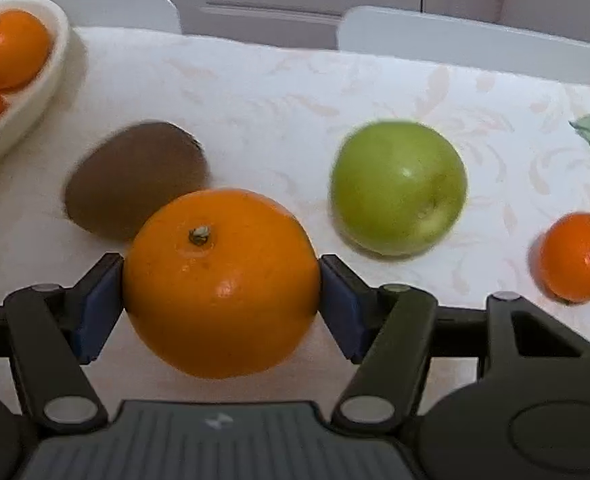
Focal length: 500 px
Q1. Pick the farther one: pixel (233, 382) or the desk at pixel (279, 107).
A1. the desk at pixel (279, 107)

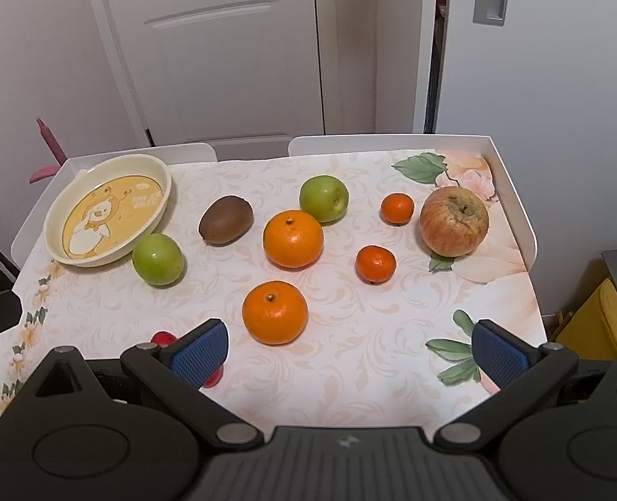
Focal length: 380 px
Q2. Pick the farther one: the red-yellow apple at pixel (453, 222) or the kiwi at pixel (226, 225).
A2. the kiwi

